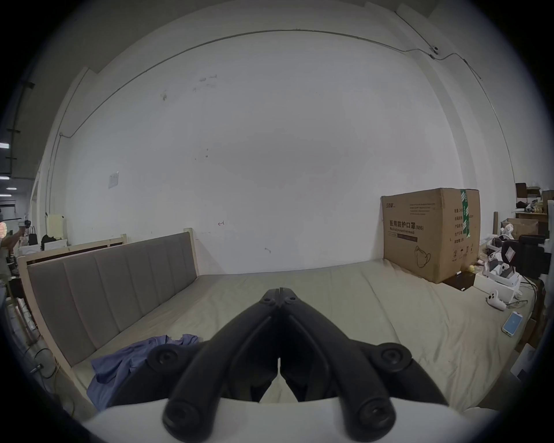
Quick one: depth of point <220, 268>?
Approx. 121 centimetres
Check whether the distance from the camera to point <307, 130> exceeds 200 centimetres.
No
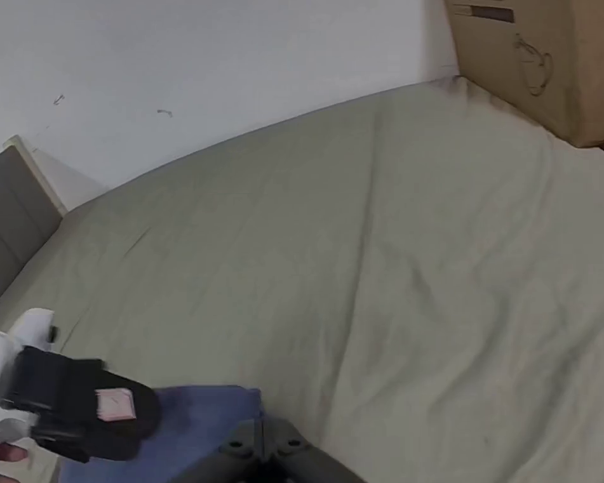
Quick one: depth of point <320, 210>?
Approx. 58 centimetres
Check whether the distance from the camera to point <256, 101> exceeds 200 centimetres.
No
